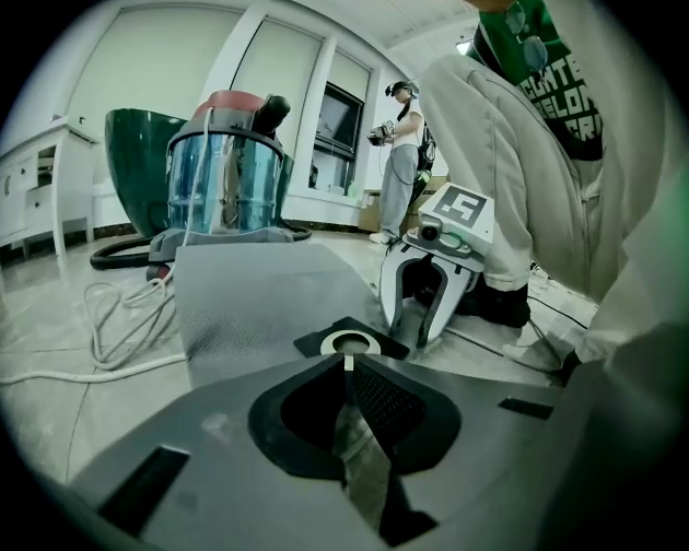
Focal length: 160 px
The spot at pixel (205, 182) vs the spot at pixel (471, 211), which is nearer the lens?
Answer: the spot at pixel (471, 211)
Which is at less depth: the spot at pixel (317, 166) or the spot at pixel (398, 249)?
Answer: the spot at pixel (398, 249)
What's the 3D distance the spot at pixel (432, 305) to the spot at pixel (317, 166)?
Answer: 224.8 centimetres
Between the spot at pixel (439, 366) and the spot at pixel (398, 249), how far is it?
Answer: 14.9 centimetres
How far does the spot at pixel (432, 305) lie from the point of view of this shot?
Answer: 14.4 centimetres
Judge whether the spot at pixel (439, 366) lies more than 9.4 centimetres away from the camera. Yes or no?
Answer: yes
Taking depth into account, what's the distance between the spot at pixel (298, 151) and the spot at pixel (471, 211)?
Answer: 189.6 centimetres
